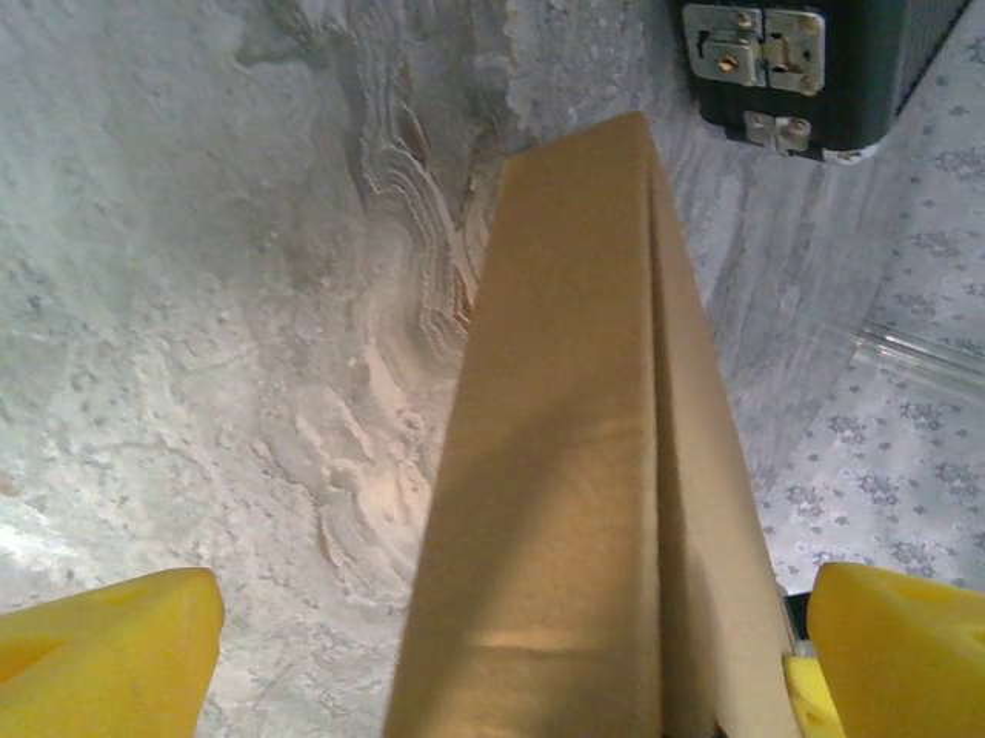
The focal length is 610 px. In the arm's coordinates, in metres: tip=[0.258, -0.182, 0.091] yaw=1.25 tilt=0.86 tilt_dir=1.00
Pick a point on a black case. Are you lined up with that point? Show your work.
Black case: at (833, 116)
Spot straight below the gripper: (247, 387)
Offset right in the picture ≈ 0.167 m
Offset up in the picture ≈ 0.037 m
Picture right, in the arm's axes = (cos(yaw), sin(yaw)) = (cos(1.25), sin(1.25)) = (0.315, 0.949)
Picture up, in the arm's axes = (-sin(yaw), cos(yaw)) = (-0.949, 0.315)
Move = offset right × picture right + offset up × picture up = 0.167 × (0.315, 0.949) + 0.037 × (-0.949, 0.315) = (0.017, 0.170) m
Goal = tip + move = (0.258, -0.182) + (0.017, 0.170) = (0.275, -0.012) m
Length of the move = √(0.017² + 0.170²) = 0.171 m
Lined up (within 0.02 m)? 0.171 ≥ 0.02, so no
